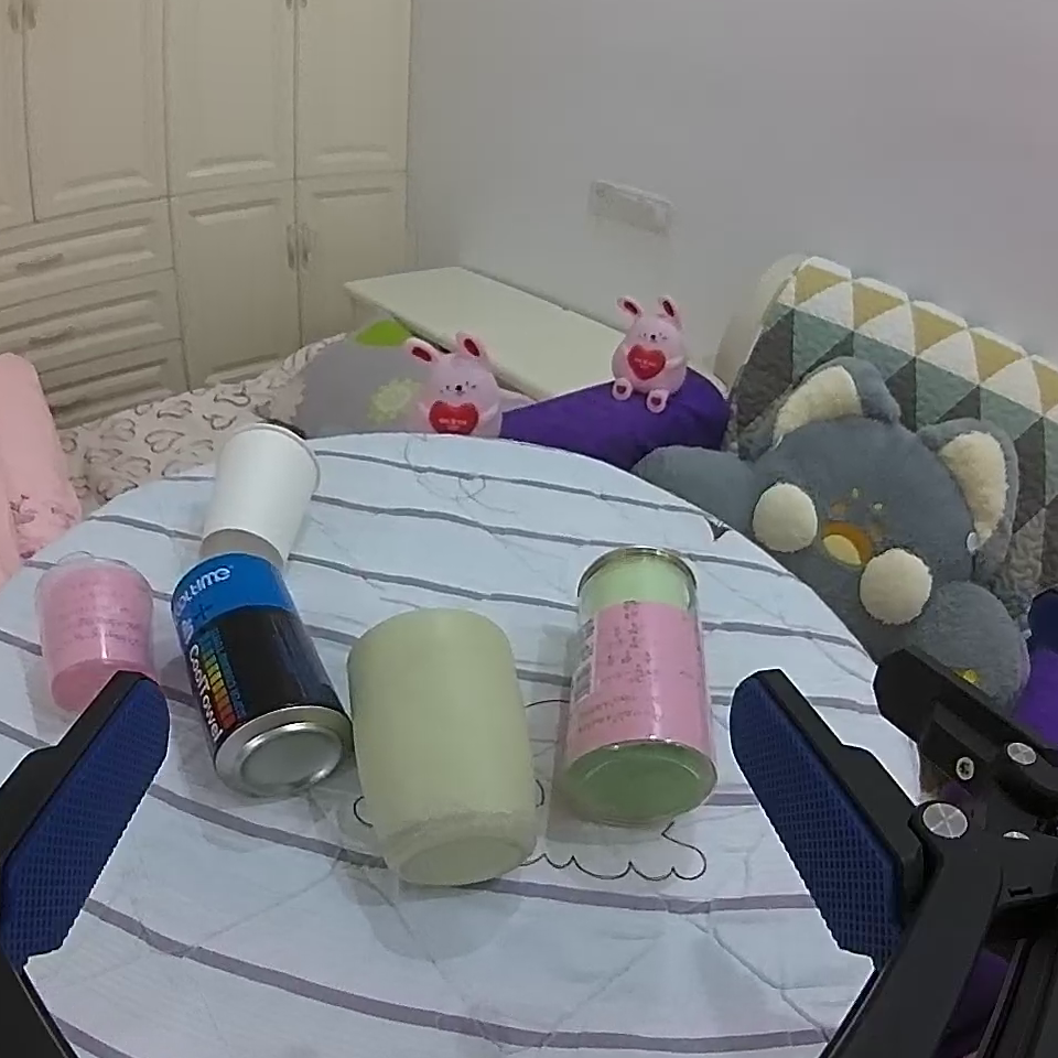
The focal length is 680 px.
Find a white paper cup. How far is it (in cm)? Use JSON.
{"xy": [262, 484], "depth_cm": 40.2}
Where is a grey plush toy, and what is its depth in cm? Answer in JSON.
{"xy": [880, 528], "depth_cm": 71.6}
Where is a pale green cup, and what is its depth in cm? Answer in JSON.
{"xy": [441, 745], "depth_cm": 24.4}
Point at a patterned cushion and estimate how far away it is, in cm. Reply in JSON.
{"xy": [957, 374], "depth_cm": 75.5}
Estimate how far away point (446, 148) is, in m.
1.861
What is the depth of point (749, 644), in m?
0.369
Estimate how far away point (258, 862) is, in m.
0.251
